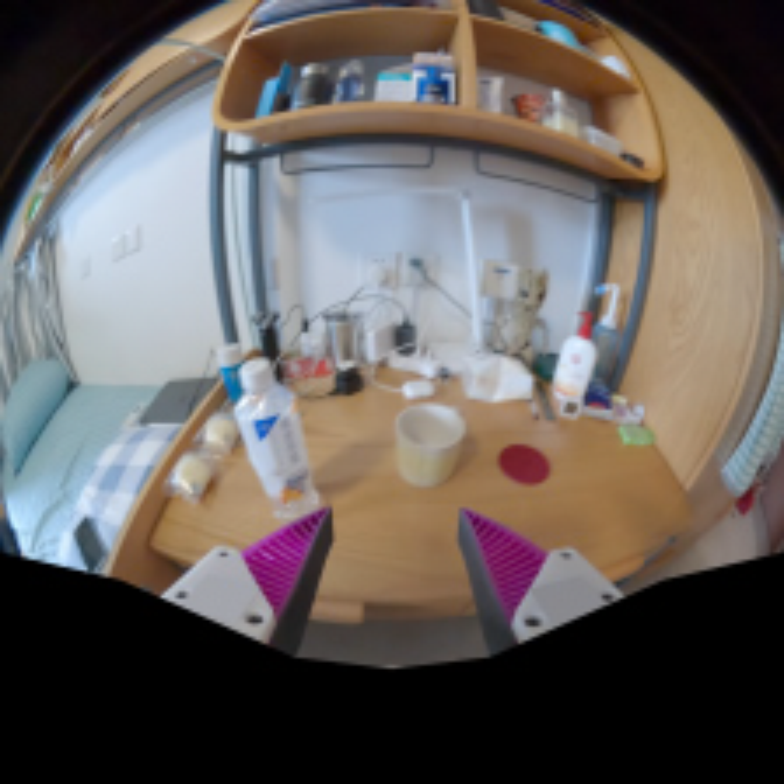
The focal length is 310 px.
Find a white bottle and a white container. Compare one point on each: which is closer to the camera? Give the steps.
White bottle: at (267, 418), depth ≈ 28.8 cm
White container: at (432, 435), depth ≈ 46.6 cm
Compare the depths: 28.8 < 46.6
Closer to the camera: white bottle
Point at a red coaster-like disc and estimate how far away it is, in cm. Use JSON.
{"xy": [519, 463], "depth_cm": 46.7}
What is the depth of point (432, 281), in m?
0.688
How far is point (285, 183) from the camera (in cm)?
56.2
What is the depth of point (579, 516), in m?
0.367
